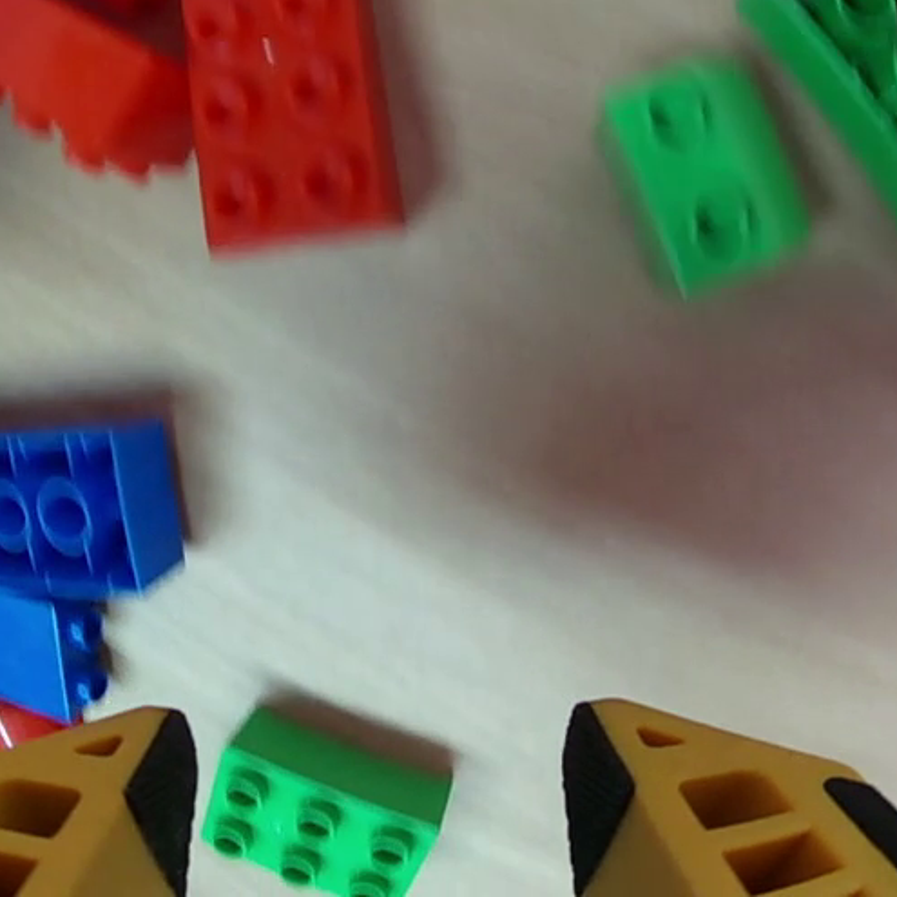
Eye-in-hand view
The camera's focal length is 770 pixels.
If I stand where the camera is, which way do I move my hand to go from the smaller blue brick at (24, 649) to the large green brick at (327, 814), right or left?
A: right B: left

A

On which side should I place a label so it stays clear of the smaller blue brick at (24, 649), right or left?
A: right B: left

A

